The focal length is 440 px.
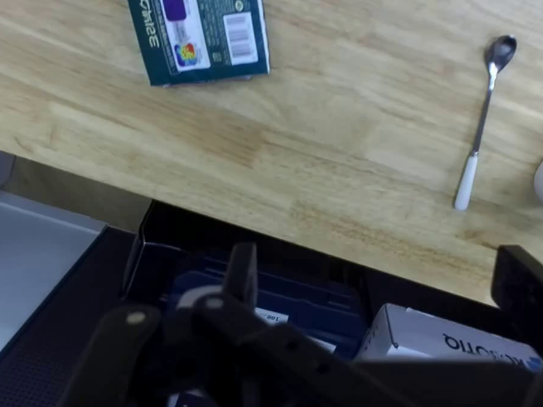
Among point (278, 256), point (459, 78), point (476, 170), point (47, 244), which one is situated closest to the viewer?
point (459, 78)

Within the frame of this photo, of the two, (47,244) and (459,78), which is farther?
(47,244)

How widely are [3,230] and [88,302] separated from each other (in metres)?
0.351

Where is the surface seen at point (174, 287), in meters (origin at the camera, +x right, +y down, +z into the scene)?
(-0.173, 0.151, 0.802)

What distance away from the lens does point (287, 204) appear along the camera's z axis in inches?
18.88

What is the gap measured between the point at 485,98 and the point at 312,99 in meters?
0.165

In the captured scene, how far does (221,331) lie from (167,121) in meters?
0.376

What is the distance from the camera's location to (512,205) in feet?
1.508

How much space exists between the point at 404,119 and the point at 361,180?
3.00 inches

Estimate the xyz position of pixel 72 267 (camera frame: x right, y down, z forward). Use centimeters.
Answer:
(-49.2, 15.9, 112.8)

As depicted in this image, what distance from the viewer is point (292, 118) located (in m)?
0.437

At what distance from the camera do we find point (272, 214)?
1.595 feet

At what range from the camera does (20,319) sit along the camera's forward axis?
963 millimetres

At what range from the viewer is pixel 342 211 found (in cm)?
47.7

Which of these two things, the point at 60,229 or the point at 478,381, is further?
the point at 60,229

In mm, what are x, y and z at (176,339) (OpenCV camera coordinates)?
(-23, 34, 111)

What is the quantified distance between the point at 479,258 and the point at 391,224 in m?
0.112

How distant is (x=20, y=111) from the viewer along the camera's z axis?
46.1 centimetres

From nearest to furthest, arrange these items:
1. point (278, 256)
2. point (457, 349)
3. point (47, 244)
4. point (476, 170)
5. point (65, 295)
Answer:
1. point (476, 170)
2. point (457, 349)
3. point (278, 256)
4. point (65, 295)
5. point (47, 244)

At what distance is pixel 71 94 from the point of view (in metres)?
0.448

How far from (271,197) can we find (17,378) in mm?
679

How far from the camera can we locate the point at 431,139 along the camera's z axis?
435 mm
